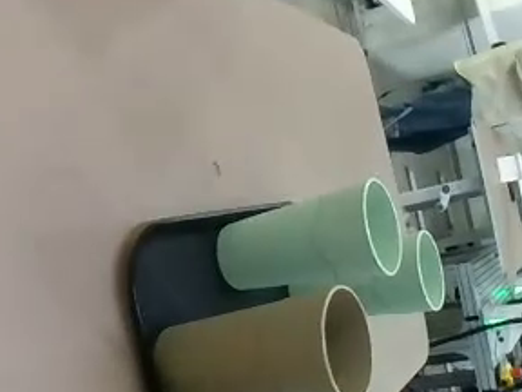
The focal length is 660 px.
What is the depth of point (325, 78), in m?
0.949
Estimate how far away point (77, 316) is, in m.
0.451
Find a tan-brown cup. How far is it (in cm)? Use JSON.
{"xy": [296, 351], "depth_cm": 43.8}
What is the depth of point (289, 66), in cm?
84.5
